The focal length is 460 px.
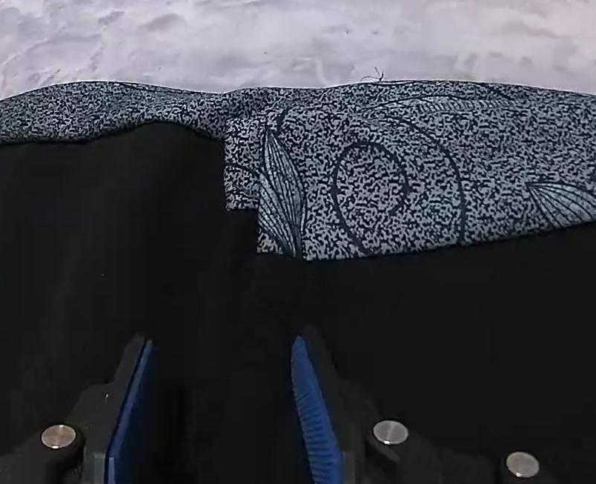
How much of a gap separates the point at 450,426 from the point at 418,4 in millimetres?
246

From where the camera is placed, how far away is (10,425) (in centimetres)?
13.1

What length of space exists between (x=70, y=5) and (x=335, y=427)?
43.3 cm

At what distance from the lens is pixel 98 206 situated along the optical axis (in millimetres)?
180

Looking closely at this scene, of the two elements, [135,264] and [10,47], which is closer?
[135,264]

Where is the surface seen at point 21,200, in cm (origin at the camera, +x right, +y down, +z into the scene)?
(-13.2, -2.0, 19.0)

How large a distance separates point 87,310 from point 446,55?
21.3 centimetres

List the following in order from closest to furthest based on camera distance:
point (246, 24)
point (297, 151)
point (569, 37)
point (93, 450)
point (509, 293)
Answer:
point (93, 450)
point (509, 293)
point (297, 151)
point (569, 37)
point (246, 24)

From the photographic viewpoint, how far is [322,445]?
0.082 meters

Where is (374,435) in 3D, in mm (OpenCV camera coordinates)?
(15, 35, 79)

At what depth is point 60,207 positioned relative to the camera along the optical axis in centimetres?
18.3

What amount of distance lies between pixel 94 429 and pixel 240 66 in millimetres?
218

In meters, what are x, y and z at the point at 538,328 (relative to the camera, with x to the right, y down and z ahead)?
(0.080, 0.028, 0.133)

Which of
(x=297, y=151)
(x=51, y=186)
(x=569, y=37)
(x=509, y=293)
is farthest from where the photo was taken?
(x=569, y=37)

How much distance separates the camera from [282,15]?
0.271m

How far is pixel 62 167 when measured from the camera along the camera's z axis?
196 mm

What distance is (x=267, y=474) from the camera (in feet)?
0.400

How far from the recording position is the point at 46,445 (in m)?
0.066

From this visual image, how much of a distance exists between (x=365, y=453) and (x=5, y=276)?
16.8 centimetres

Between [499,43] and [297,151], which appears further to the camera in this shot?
[499,43]

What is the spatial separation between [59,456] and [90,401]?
0.020 meters

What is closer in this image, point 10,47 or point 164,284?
point 164,284

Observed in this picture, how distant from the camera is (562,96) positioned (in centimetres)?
16.3
